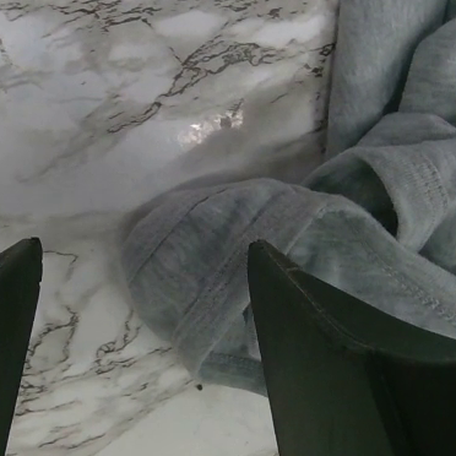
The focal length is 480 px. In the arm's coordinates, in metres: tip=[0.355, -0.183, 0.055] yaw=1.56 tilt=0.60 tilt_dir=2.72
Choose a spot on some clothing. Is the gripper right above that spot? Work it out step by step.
Clothing: pixel (430, 135)
Spot straight below the gripper: (121, 208)
Offset right in the picture ≈ 0.095 m
Offset up in the picture ≈ 0.032 m
Picture right, in the arm's axes = (cos(yaw), sin(yaw)) = (cos(1.56), sin(1.56)) = (0.011, 1.000)
Picture up, in the arm's axes = (-sin(yaw), cos(yaw)) = (-1.000, 0.011)
Move = offset right * picture right + offset up * picture up = 0.095 * (0.011, 1.000) + 0.032 * (-1.000, 0.011) = (-0.031, 0.095) m
New position = tip + move = (0.355, -0.183) + (-0.031, 0.095) = (0.324, -0.088) m
Distance to move = sqrt((-0.031)^2 + 0.095^2) = 0.100 m
Lined up (within 0.02 m)? 0.100 >= 0.02, so no
